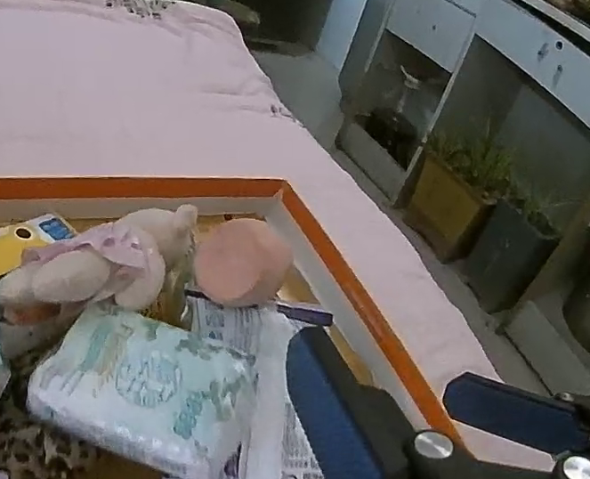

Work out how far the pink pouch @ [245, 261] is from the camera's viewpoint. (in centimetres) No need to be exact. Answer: 24 centimetres.
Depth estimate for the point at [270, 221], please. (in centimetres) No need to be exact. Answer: 39 centimetres.
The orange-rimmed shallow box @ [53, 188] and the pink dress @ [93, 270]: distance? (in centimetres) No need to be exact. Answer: 12 centimetres.
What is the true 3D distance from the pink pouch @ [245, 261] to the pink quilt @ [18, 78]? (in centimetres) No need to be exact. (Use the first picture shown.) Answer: 33 centimetres.
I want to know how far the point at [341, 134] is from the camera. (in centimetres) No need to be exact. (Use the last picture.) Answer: 179 centimetres.
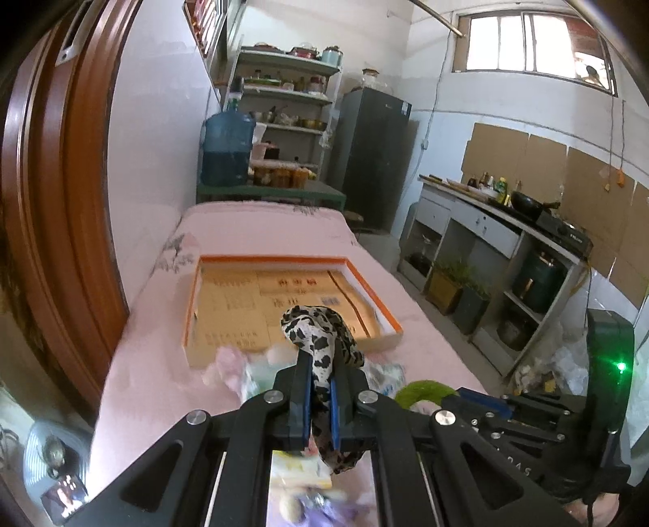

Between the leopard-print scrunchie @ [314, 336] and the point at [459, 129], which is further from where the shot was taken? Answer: The point at [459, 129].
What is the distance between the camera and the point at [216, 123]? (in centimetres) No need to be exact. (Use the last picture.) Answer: 95 centimetres.
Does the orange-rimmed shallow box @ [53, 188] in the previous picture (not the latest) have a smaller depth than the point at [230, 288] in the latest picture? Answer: Yes.
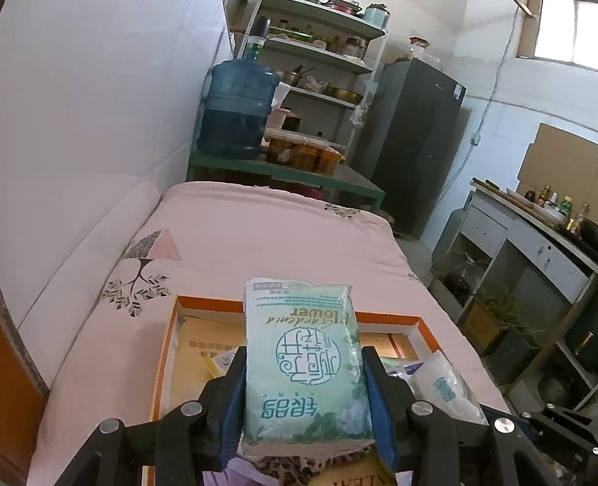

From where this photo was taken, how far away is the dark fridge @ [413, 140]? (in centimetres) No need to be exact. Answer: 202 centimetres.
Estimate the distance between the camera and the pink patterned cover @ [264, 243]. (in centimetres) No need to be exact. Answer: 47 centimetres.
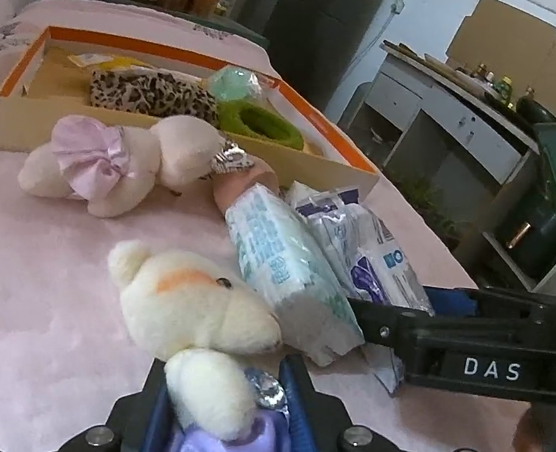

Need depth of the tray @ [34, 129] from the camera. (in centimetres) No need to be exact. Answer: 18 centimetres.
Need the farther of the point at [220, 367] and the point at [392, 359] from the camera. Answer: The point at [392, 359].
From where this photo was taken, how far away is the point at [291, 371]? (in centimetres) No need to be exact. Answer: 10 centimetres.
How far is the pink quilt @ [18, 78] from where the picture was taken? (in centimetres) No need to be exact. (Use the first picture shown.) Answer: 42 centimetres.
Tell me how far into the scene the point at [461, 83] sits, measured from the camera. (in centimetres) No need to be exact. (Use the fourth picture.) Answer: 123 centimetres.
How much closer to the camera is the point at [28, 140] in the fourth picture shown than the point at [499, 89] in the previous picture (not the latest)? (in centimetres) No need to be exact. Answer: 146 centimetres.
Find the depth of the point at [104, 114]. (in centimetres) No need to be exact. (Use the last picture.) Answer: 19 centimetres.
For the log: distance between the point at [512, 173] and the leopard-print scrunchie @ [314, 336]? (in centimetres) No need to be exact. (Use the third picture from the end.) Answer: 196 centimetres.
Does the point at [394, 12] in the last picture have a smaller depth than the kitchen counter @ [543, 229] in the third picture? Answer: No.
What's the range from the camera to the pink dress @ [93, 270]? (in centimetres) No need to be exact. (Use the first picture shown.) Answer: 20 centimetres.
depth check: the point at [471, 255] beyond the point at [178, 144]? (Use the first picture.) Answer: Yes.
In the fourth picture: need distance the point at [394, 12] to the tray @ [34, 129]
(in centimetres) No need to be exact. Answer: 260 centimetres.
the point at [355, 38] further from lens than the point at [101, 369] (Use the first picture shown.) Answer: Yes.
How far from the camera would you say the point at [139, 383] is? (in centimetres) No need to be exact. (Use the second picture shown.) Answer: 22 centimetres.
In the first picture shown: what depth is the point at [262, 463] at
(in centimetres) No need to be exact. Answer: 21 centimetres.
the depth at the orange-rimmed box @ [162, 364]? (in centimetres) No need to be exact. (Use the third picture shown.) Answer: 19 centimetres.
